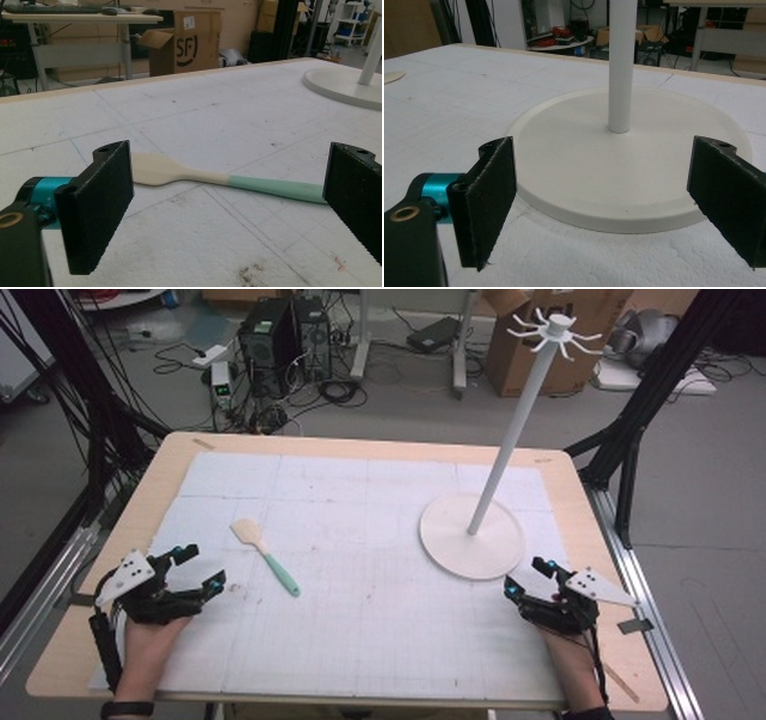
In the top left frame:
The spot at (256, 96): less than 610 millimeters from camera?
Yes
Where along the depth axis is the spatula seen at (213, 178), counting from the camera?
Around 212 millimeters
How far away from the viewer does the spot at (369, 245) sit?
Around 77 millimeters
